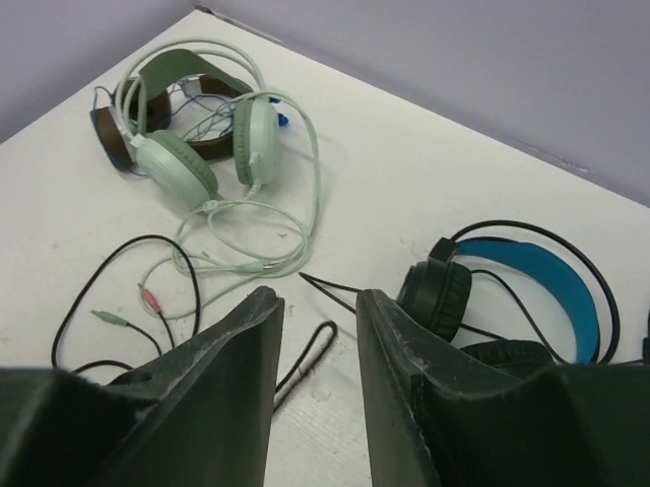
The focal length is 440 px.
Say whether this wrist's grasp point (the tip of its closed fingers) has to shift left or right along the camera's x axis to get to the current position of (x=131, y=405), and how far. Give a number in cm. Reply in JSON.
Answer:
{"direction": "left", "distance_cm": 1.8}

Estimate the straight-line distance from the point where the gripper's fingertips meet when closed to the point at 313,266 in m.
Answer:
0.353

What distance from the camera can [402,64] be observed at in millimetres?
609

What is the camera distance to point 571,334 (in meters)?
0.438

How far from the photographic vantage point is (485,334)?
44.3 centimetres

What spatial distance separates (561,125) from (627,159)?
82mm

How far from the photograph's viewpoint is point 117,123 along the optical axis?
0.556 meters

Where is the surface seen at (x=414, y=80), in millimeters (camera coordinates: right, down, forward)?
(127, -229, 617)

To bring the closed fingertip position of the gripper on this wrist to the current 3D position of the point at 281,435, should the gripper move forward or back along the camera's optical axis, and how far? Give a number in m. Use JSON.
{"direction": "forward", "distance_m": 0.259}

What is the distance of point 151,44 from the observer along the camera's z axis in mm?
752

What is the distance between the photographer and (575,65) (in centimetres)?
45.7

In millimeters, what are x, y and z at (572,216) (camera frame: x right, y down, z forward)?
(290, -32, 512)

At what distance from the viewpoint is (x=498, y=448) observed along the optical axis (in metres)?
0.046

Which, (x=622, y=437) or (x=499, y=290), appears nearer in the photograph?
(x=622, y=437)

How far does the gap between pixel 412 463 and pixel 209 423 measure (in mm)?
34

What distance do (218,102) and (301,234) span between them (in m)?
0.273

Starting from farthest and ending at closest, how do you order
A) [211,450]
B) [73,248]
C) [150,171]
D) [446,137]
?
[446,137] → [73,248] → [150,171] → [211,450]

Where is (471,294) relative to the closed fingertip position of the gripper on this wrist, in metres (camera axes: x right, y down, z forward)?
(0.159, 0.037, 0.319)

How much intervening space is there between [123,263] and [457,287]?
38.2 cm

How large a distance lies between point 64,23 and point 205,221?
416 millimetres

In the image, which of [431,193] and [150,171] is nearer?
[150,171]

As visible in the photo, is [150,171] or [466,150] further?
[466,150]

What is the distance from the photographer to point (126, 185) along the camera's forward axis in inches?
23.09

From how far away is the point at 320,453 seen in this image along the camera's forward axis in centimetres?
39.9

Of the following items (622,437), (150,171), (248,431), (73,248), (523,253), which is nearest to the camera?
(622,437)

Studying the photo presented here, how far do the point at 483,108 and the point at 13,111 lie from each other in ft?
2.275

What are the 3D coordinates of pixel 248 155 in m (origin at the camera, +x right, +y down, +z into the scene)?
(-0.086, -0.099, 0.497)
